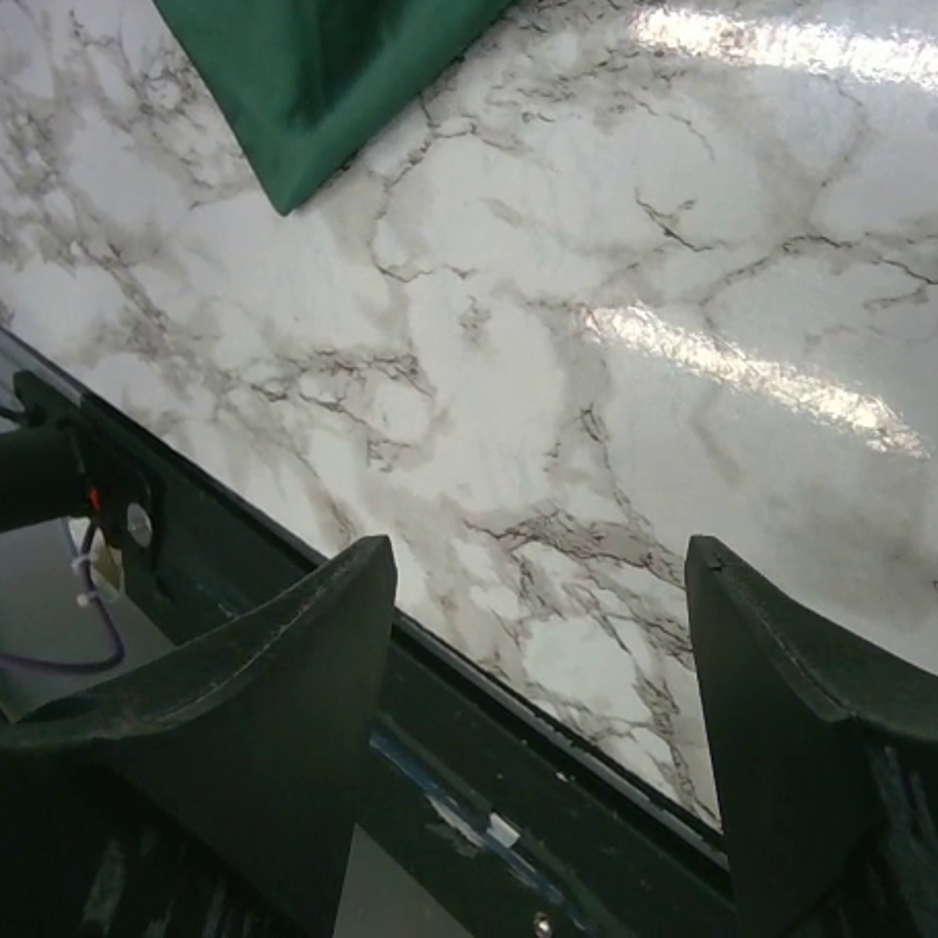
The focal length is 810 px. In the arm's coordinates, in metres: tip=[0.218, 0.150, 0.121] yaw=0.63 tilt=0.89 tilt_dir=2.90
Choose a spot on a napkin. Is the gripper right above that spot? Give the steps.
Napkin: at (320, 34)
Going straight down, the gripper lands at: (785, 445)
Offset right in the image: about -0.172 m
Offset up in the image: about 0.130 m
Image right, in the arm's axes = (cos(yaw), sin(yaw)) = (cos(0.63), sin(0.63)) = (0.808, 0.589)
Image up, in the arm's axes = (-sin(yaw), cos(yaw)) = (-0.589, 0.808)
Move = offset right * image right + offset up * image up = -0.172 * (0.808, 0.589) + 0.130 * (-0.589, 0.808) = (-0.216, 0.004) m
New position = tip + move = (0.218, 0.150) + (-0.216, 0.004) = (0.002, 0.154) m
Length of the move = sqrt((-0.216)^2 + 0.004^2) = 0.216 m
Lined up (within 0.02 m)? 0.216 >= 0.02, so no
